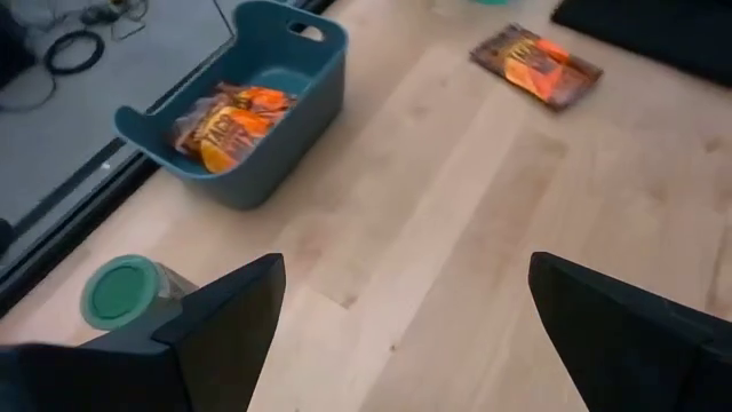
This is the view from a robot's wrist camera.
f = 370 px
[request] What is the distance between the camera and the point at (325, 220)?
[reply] The depth is 345 millimetres.
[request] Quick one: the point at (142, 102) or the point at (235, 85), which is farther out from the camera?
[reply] I'd go with the point at (142, 102).
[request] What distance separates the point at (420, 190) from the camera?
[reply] Depth: 354 millimetres.
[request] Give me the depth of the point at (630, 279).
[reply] It's about 298 millimetres away.
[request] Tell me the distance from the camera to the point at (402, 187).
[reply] Its depth is about 357 millimetres.
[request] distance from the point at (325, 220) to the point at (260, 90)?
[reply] I get 165 millimetres.
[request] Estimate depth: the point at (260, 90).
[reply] Close to 396 millimetres.
